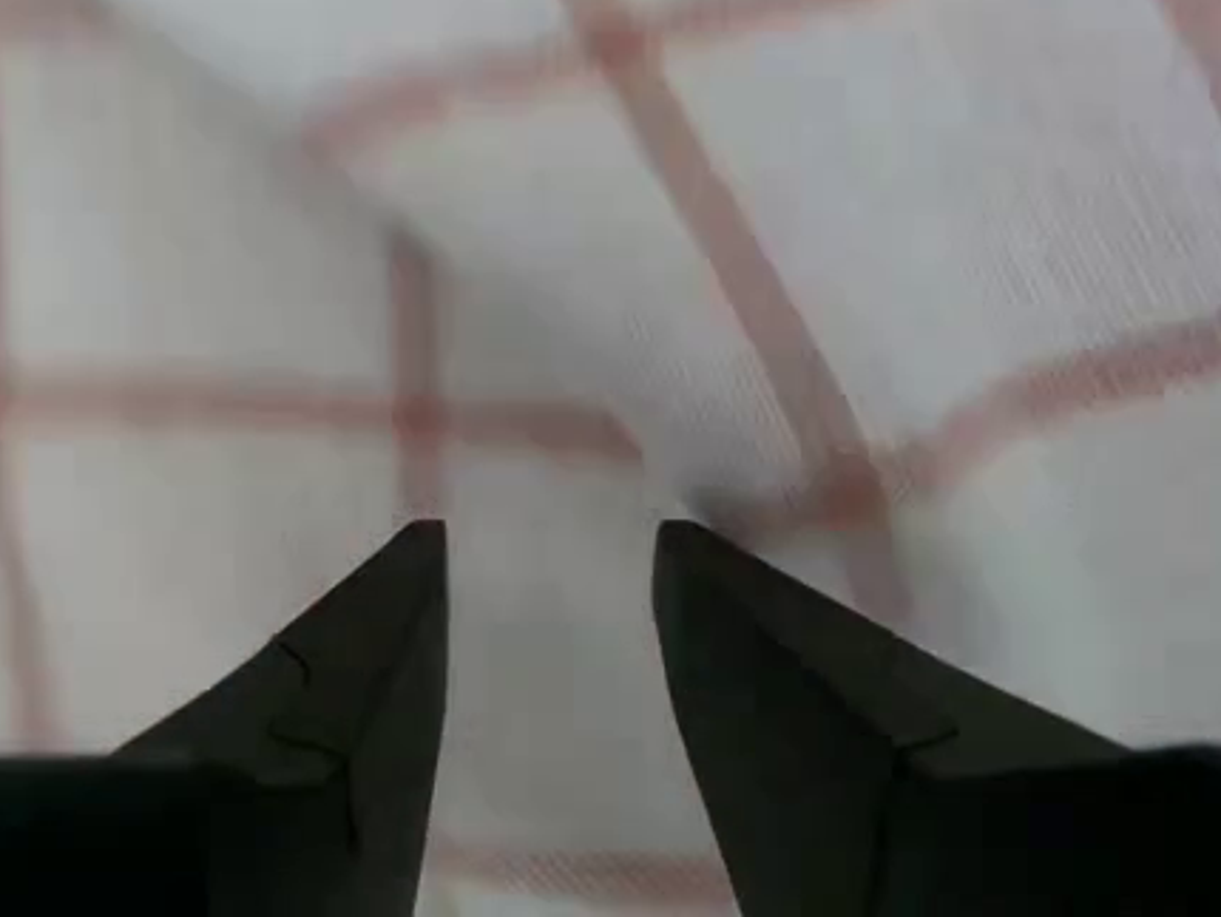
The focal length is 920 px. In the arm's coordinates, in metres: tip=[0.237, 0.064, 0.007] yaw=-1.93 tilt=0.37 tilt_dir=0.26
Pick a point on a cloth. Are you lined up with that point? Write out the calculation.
Cloth: at (177, 237)
Where the gripper would land: (580, 540)
Error right in the image ≈ -0.059 m
Error up in the image ≈ 0.042 m
Image right, in the arm's axes = (cos(yaw), sin(yaw)) = (cos(-1.93), sin(-1.93)) = (-0.352, -0.936)
Image up, in the arm's axes = (-sin(yaw), cos(yaw)) = (0.936, -0.352)
Move = error right × image right + error up × image up = -0.059 × (-0.352, -0.936) + 0.042 × (0.936, -0.352) = (0.060, 0.040) m
Goal = tip + move = (0.237, 0.064) + (0.060, 0.040) = (0.297, 0.104) m
Length of the move = √(0.060² + 0.040²) = 0.072 m
Lined up (within 0.02 m)? 0.072 ≥ 0.02, so no
